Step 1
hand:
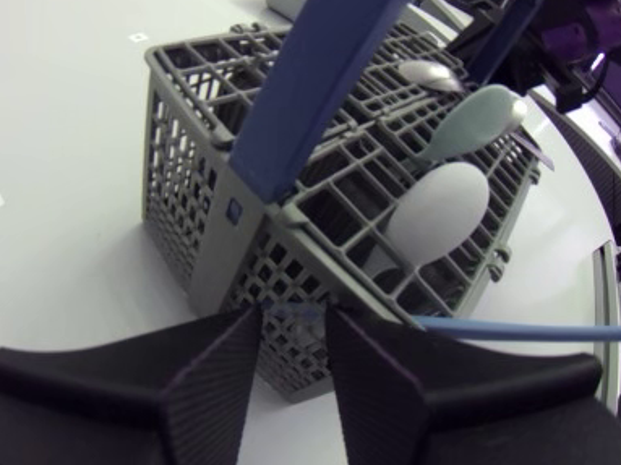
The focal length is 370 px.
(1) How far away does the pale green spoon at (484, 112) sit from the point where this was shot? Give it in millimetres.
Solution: 140 millimeters.
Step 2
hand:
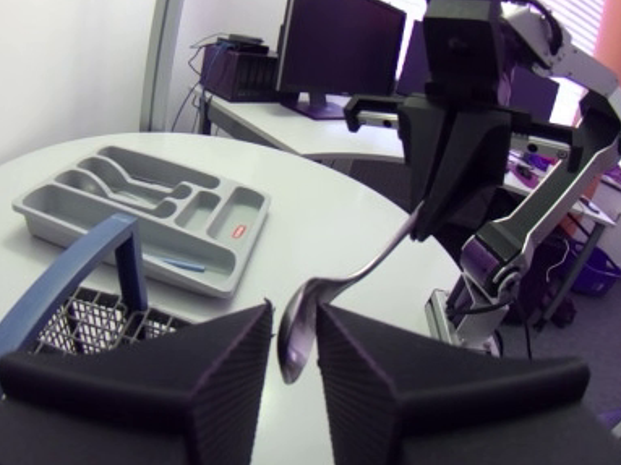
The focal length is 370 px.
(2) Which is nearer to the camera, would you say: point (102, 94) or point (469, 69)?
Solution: Point (469, 69).
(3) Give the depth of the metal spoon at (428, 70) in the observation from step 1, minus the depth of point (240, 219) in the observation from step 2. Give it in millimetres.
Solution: -448 millimeters.
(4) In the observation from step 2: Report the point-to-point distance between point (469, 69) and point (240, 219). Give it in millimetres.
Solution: 496 millimeters.
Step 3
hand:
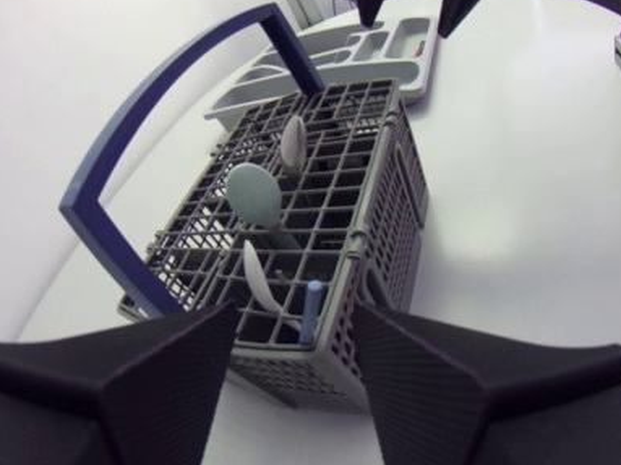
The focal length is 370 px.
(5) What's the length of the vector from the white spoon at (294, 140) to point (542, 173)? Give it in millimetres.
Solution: 240 millimeters.
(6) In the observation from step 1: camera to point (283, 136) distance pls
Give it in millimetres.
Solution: 88 millimeters.
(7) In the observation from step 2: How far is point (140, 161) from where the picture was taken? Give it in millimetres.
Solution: 648 millimeters.
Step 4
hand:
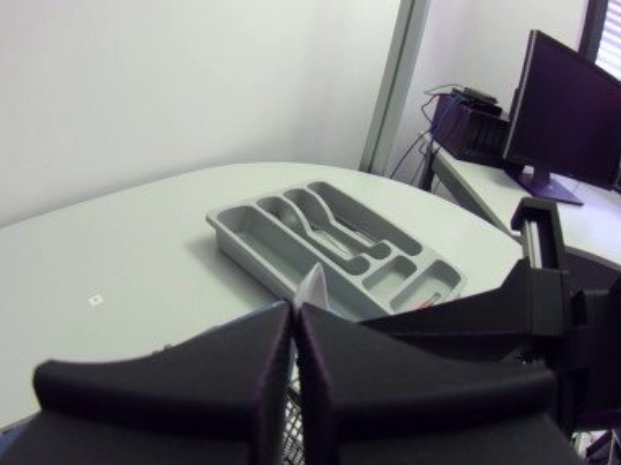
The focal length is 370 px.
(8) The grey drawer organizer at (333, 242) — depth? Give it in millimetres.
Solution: 656 millimeters.
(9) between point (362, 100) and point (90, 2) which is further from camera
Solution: Point (362, 100).
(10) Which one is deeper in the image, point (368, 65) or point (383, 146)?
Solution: Point (368, 65).
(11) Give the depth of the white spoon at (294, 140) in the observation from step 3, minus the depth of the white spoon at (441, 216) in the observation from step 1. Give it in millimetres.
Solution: 77 millimeters.
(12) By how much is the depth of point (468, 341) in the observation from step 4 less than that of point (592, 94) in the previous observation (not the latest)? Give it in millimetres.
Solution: 194 millimeters.
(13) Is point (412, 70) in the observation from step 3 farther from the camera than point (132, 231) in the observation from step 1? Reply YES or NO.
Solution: YES.
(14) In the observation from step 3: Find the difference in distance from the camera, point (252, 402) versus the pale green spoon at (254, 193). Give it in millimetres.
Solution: 97 millimeters.
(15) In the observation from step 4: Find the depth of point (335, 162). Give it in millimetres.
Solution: 1273 millimeters.
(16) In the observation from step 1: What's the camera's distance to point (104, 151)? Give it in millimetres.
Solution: 225 millimeters.
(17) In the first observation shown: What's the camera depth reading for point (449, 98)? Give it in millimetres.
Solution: 191 millimeters.
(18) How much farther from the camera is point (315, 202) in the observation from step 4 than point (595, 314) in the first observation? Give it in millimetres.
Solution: 319 millimeters.
